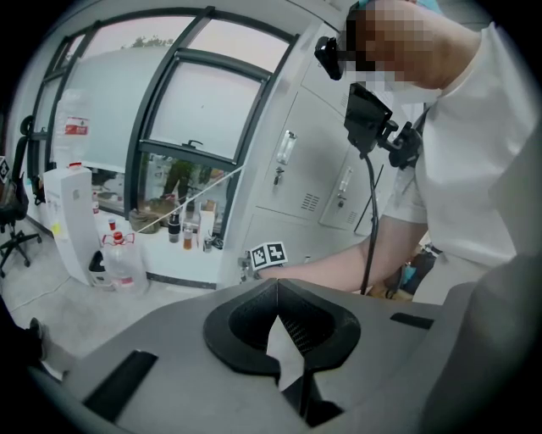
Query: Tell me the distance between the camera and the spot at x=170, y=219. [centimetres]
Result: About 79.8 centimetres
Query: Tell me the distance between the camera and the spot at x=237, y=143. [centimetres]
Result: About 95.8 centimetres
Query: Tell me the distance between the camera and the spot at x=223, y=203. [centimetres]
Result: About 114.9 centimetres
